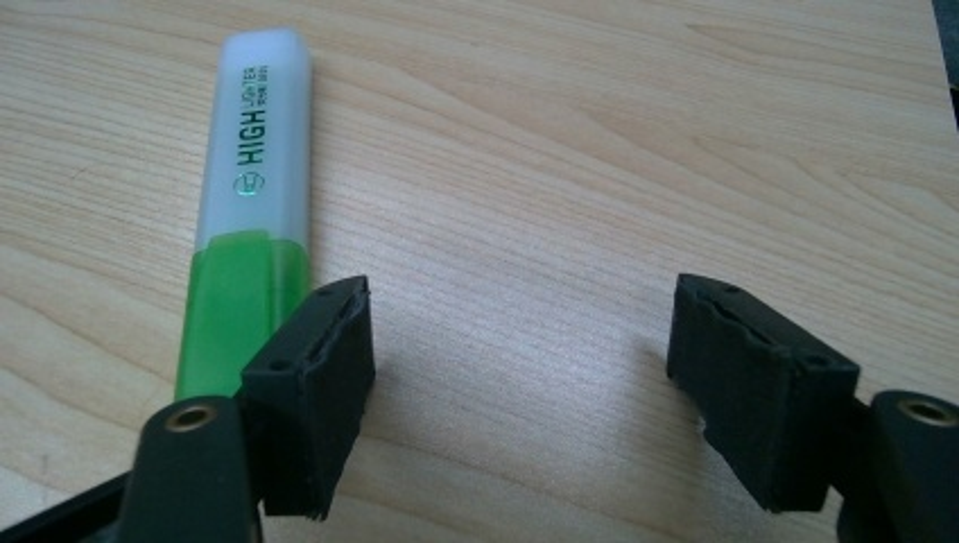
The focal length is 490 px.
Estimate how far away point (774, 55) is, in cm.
16.4
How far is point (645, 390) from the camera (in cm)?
10.7
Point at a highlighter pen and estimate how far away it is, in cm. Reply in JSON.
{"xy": [252, 261], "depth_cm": 10.6}
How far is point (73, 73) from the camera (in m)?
0.159
